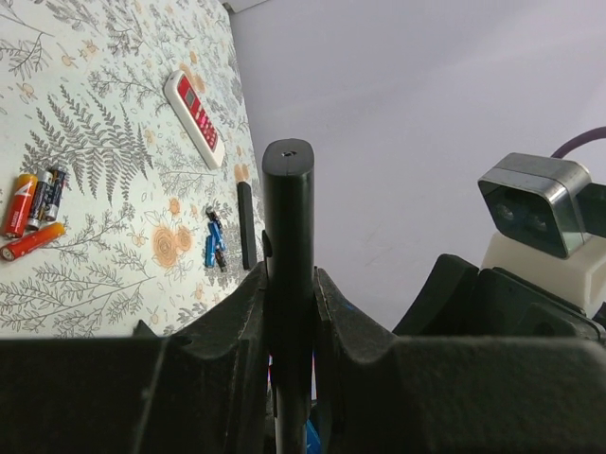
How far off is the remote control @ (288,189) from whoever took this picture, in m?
0.087m
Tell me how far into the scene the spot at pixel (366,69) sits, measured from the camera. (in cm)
75.4cm
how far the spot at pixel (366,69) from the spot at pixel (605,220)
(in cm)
68.5cm
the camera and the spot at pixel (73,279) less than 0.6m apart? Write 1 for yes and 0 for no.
1
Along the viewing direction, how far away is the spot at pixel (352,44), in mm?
760mm
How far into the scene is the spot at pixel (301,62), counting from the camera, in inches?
30.8in
